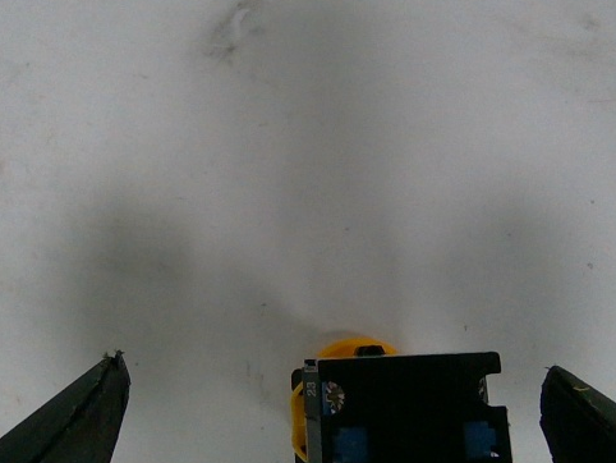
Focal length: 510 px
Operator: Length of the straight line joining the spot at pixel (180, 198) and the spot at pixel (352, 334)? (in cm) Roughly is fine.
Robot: ~7 cm
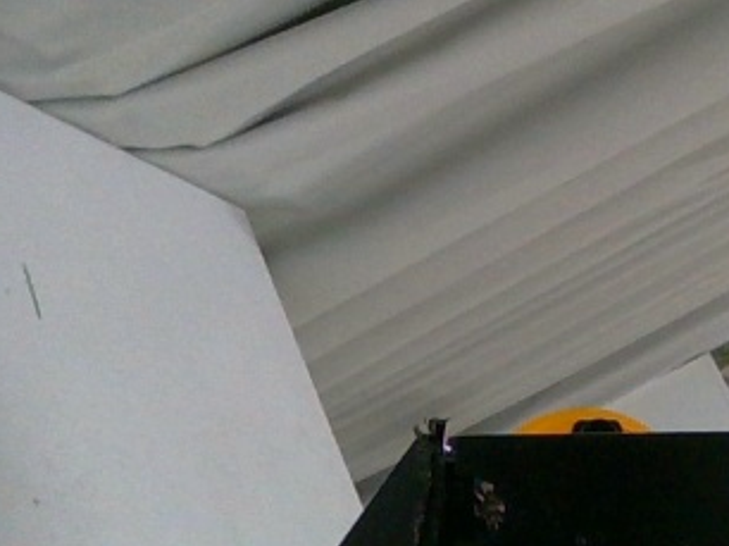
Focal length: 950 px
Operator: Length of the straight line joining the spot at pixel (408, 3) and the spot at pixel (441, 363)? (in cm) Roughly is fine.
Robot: ~74 cm
